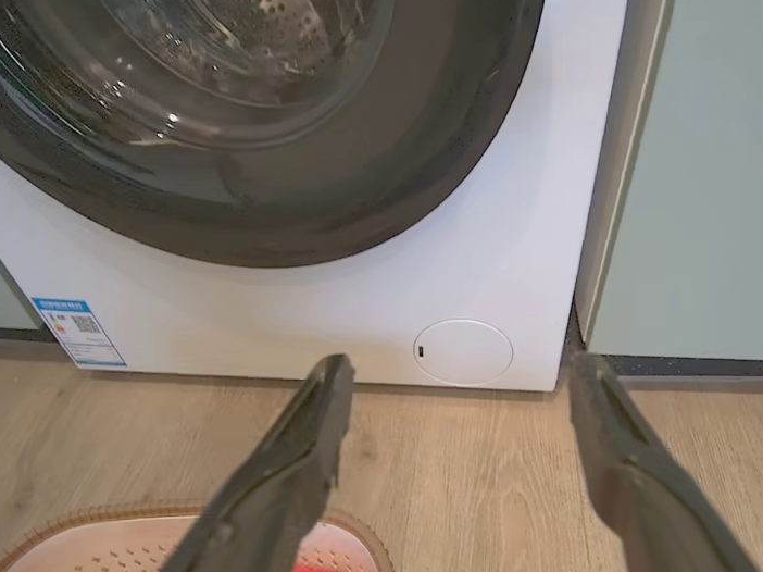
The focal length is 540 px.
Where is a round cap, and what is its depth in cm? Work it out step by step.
Position in the image: (464, 351)
Opposite edges: (415, 353), (512, 353)
Apparent size = 512 - 415 = 97 px
Real size ~ 11.0 cm
Distance from the camera = focal length * real size / apparent size = 540 * 11.0 / 97 = 61.2 cm
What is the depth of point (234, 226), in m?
0.470
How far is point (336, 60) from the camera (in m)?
0.413
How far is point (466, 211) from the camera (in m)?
0.485
